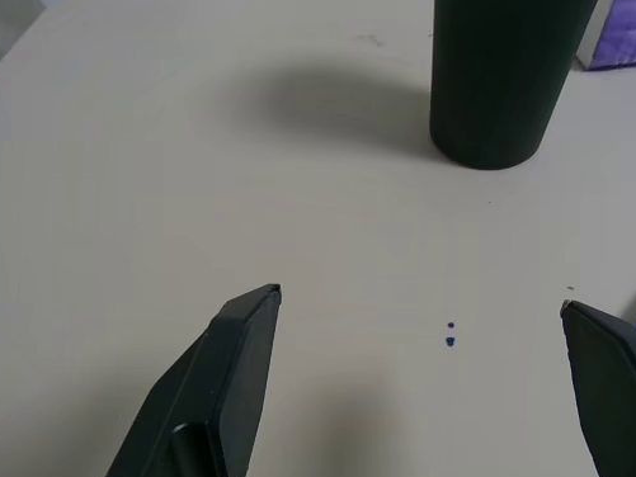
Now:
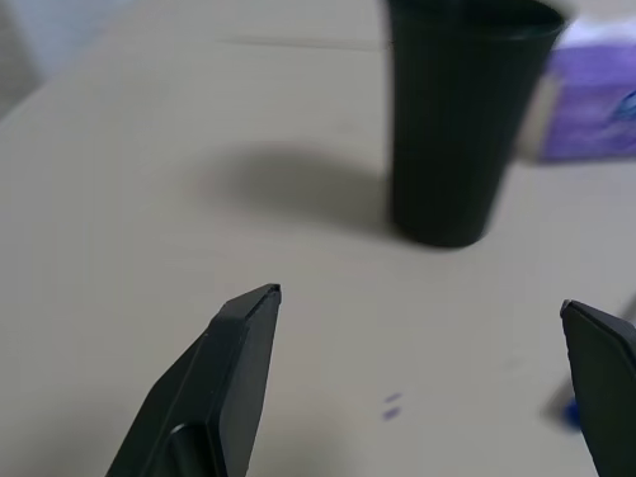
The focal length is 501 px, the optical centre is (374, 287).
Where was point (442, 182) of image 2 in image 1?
[492, 97]
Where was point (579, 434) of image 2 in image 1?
out of view
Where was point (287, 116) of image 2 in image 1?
[311, 30]
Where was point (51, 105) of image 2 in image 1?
[61, 31]
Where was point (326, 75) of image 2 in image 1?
out of view
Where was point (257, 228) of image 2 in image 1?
[290, 157]
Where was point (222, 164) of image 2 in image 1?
[247, 88]
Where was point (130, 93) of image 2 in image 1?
[141, 13]
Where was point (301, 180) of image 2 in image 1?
[332, 102]
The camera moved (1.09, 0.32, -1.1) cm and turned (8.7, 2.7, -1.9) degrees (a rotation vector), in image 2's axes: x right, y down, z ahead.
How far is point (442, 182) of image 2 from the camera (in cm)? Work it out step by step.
Match in image 1: (492, 97)
Lens distortion: small
With the camera's turn undone = (492, 97) rotated by (-8.7, -2.7, 1.9) degrees = (467, 185)
Parallax in x = 467 - 442 = 25 px
Pixels from centre = 467 - 374 = 93 px
Depth = (focal length · move right - pixels from centre · move ahead) / parallax = (501 · 1.09 - 93 · (-1.1)) / 25 = (546.09 - (-102.3)) / 25 = 648.39 / 25 = 25.9 cm
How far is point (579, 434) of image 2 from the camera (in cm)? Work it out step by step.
Match in image 1: out of view, so can't triangulate
Depth ≈ 20.7 cm
